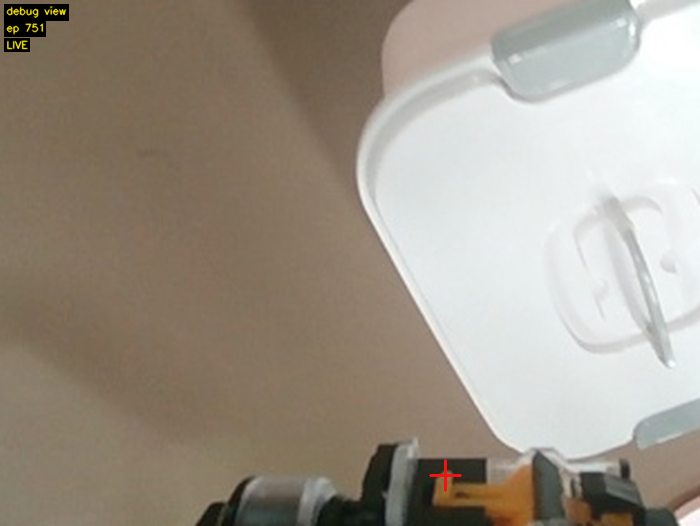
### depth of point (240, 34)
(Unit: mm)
533 mm

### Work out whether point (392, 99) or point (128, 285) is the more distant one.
point (128, 285)

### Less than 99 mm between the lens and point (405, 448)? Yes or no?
no

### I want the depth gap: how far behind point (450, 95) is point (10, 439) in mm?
372 mm

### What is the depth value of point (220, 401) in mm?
750 mm

